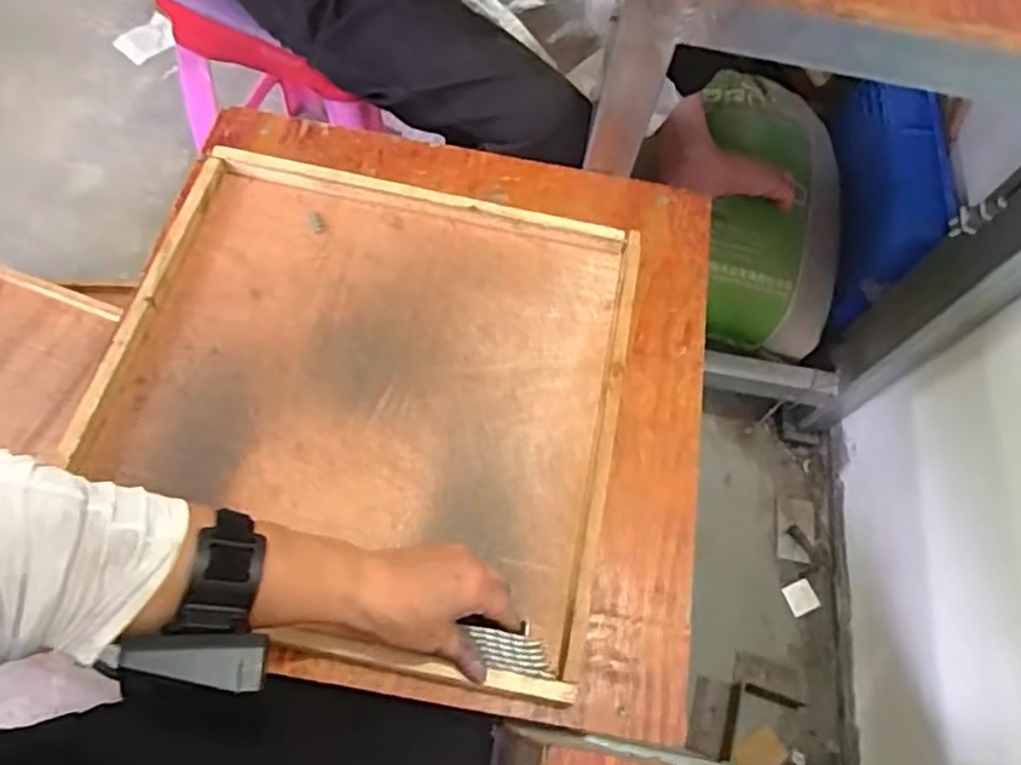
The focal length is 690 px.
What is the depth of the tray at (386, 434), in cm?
55.8
